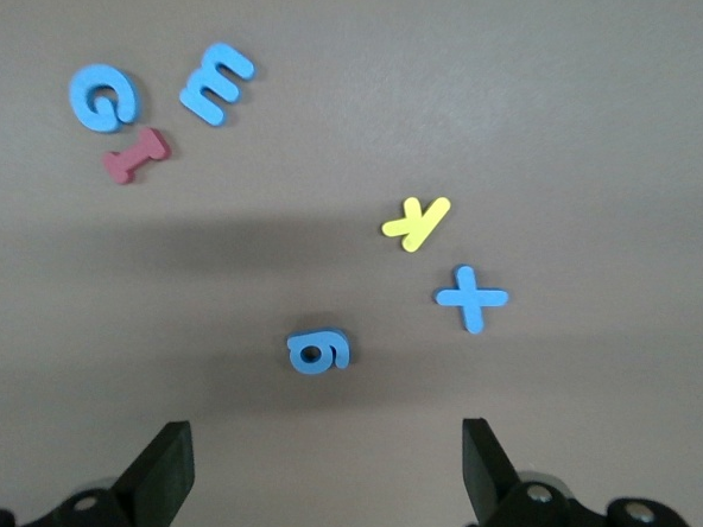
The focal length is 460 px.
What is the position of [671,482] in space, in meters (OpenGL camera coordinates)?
(0.192, -0.132, -0.271)

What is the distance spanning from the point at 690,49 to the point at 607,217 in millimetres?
91

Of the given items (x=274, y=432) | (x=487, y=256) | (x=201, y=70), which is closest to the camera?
(x=201, y=70)

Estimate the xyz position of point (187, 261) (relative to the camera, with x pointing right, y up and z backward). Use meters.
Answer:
(-0.088, 0.001, -0.248)

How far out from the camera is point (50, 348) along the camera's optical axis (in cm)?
25.9

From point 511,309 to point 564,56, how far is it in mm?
133

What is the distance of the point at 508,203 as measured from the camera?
240 millimetres

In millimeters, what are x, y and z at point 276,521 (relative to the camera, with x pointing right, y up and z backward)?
(-46, -157, -278)

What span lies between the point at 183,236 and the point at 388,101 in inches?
5.07

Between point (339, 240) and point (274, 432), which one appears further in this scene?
point (274, 432)

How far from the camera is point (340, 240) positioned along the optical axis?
0.805 feet

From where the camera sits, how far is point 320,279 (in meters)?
0.249

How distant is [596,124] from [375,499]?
0.802ft

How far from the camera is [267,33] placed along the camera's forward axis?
226 mm

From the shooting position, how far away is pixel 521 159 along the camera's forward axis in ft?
0.774

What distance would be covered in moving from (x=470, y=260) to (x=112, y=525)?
0.197 m

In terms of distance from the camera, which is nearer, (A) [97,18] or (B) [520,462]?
(A) [97,18]

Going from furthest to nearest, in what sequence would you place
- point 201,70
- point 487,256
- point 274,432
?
1. point 274,432
2. point 487,256
3. point 201,70

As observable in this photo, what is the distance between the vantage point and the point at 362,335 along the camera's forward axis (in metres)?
0.255

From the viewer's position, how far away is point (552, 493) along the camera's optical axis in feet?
0.334

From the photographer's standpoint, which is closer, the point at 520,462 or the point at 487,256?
the point at 487,256

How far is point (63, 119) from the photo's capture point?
0.771 feet

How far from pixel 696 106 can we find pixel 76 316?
34.7 centimetres
